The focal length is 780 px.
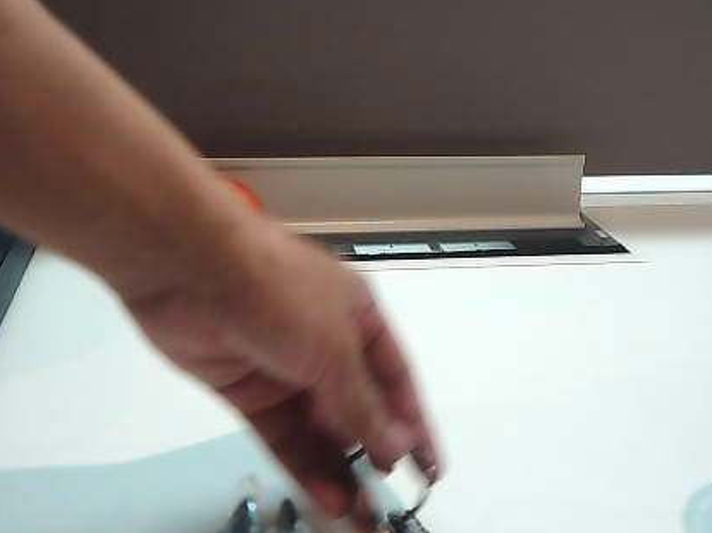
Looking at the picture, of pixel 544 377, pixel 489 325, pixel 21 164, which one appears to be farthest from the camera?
pixel 489 325

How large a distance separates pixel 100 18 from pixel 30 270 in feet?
0.684

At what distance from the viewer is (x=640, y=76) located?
719 millimetres

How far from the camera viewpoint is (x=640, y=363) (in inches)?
19.56

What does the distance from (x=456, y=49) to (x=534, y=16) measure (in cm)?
7.3

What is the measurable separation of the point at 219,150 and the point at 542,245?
0.290m

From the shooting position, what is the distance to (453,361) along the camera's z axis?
484 mm

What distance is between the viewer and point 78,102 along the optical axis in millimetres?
218

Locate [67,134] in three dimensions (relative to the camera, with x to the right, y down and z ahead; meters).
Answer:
(-0.081, -0.037, 0.217)

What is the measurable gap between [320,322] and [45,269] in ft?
1.219

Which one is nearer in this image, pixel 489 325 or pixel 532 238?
pixel 489 325

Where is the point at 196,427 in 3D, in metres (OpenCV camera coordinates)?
(-0.083, 0.084, 0.412)

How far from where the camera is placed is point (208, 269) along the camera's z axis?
0.810 feet

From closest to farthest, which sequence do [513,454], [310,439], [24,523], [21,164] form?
[21,164] < [310,439] < [24,523] < [513,454]

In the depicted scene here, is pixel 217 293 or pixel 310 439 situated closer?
pixel 217 293

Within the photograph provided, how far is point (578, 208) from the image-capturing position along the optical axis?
0.727 metres

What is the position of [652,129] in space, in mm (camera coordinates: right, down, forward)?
(283, -131, 747)

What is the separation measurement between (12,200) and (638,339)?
42.1 centimetres

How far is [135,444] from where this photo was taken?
39.6cm

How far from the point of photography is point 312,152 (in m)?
0.695

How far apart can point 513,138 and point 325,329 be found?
500 mm

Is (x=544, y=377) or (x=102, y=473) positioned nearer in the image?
(x=102, y=473)

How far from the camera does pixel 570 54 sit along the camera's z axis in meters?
0.696
